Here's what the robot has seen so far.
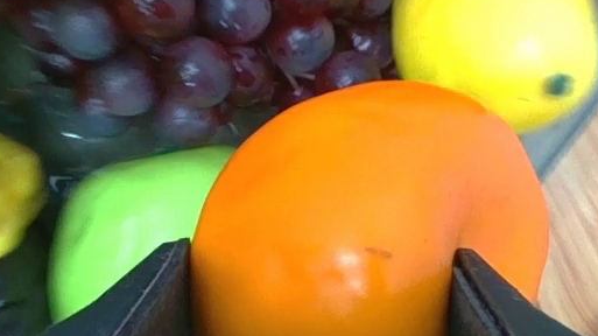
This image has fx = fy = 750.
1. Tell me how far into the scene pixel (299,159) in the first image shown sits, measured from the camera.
130 mm
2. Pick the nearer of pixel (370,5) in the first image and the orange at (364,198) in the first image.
the orange at (364,198) in the first image
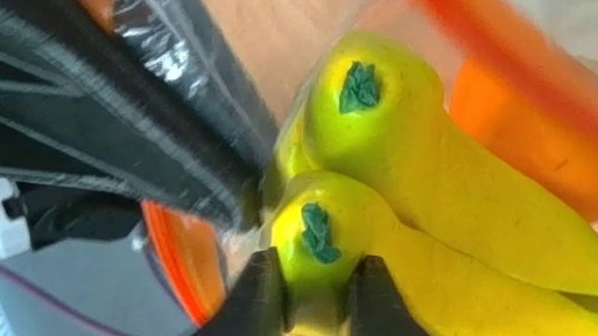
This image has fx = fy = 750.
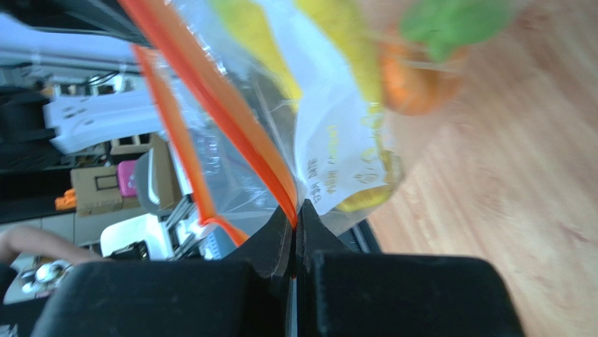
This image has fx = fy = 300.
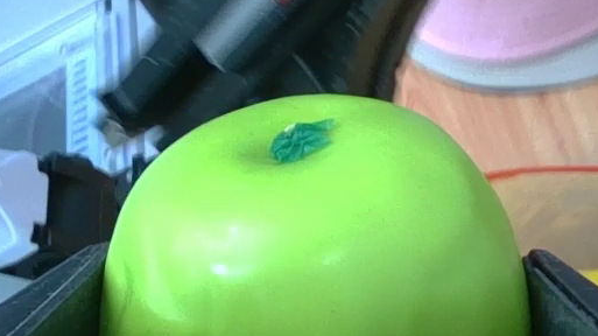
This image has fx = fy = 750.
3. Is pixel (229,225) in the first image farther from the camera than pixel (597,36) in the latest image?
no
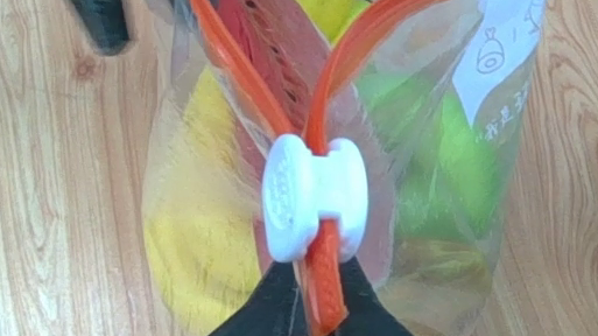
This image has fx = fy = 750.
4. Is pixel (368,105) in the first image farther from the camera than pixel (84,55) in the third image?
no
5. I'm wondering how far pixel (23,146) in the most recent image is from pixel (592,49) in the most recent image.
316 mm
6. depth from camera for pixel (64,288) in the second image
739 mm
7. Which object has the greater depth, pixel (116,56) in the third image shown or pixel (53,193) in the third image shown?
pixel (53,193) in the third image shown
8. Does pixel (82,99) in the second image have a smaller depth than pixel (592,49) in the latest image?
yes
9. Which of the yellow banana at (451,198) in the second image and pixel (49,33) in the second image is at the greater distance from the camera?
the yellow banana at (451,198) in the second image
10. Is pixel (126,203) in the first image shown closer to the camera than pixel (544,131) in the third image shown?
yes
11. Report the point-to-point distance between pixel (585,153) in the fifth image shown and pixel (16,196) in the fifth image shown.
296 mm
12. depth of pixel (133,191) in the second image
145 mm
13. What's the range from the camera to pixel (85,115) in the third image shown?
392 mm
